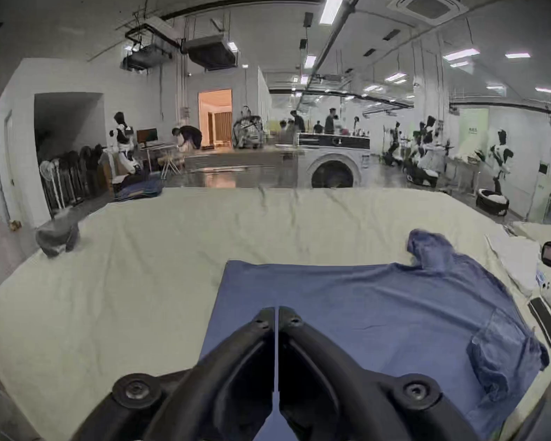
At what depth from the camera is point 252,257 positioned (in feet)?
1.492

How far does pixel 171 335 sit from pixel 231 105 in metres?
6.642

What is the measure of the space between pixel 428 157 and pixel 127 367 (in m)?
5.077

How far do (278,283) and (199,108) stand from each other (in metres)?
6.959

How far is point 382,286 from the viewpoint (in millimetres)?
358

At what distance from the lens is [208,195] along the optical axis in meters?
0.905

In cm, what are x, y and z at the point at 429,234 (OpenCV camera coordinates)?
(44.6, 4.1, 46.6)

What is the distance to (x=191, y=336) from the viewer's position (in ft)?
0.850

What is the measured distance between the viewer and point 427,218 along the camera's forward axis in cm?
63.7

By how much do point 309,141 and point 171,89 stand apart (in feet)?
18.545

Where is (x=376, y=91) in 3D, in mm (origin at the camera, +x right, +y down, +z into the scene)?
(3876, -4940, 5980)

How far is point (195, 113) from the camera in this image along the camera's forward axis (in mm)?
5568

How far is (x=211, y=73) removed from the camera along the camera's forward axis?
16.568 feet

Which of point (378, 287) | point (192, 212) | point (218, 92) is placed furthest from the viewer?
point (218, 92)

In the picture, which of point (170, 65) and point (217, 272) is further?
point (170, 65)

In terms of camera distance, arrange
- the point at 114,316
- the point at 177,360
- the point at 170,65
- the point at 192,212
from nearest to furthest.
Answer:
1. the point at 177,360
2. the point at 114,316
3. the point at 192,212
4. the point at 170,65

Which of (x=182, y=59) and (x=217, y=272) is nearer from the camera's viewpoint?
(x=217, y=272)

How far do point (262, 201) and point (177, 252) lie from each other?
0.434 m

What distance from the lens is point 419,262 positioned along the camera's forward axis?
15.47 inches

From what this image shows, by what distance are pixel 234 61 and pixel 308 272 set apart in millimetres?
6912

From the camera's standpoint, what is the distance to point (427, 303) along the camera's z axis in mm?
301

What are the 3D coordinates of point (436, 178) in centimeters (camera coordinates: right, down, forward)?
(348.2, -90.0, 333.2)

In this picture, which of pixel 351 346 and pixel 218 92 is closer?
pixel 351 346
